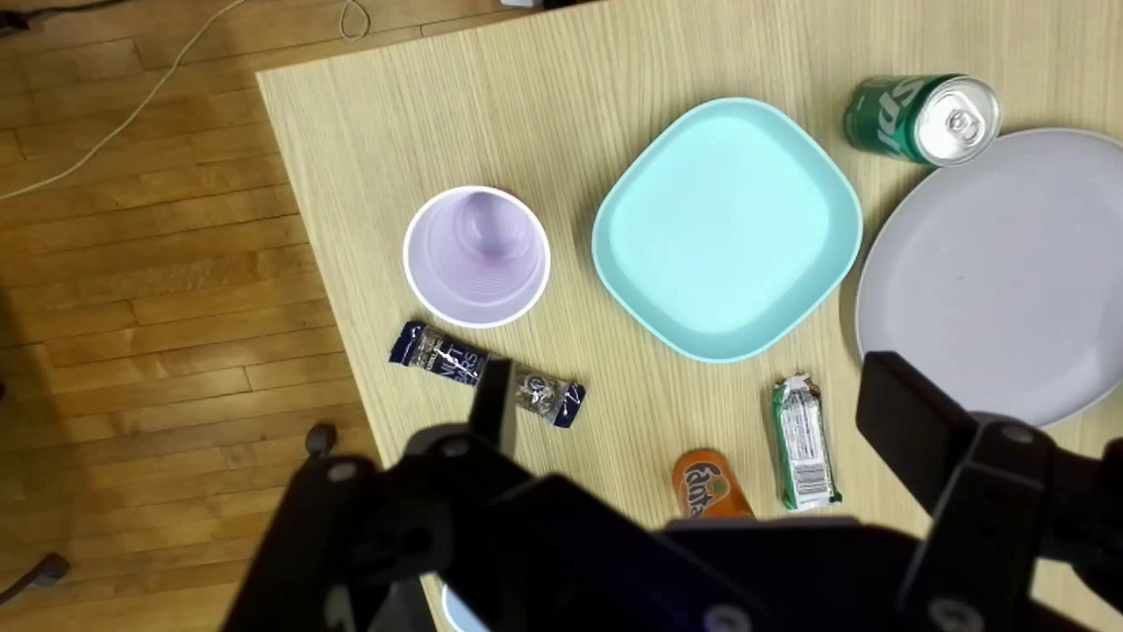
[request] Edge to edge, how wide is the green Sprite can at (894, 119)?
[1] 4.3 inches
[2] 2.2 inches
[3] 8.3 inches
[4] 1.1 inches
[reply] 2
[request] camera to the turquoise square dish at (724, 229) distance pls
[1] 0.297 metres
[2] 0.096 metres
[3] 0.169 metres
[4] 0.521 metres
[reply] 4
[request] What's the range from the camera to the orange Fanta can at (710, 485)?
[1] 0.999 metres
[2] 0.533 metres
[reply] 2
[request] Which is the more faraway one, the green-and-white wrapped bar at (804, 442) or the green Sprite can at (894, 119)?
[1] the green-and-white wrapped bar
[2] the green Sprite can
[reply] 1
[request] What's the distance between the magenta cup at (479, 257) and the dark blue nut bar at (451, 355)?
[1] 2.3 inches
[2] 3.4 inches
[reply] 2
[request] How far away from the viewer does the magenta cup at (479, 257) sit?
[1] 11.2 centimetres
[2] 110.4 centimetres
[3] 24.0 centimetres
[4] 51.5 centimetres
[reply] 4
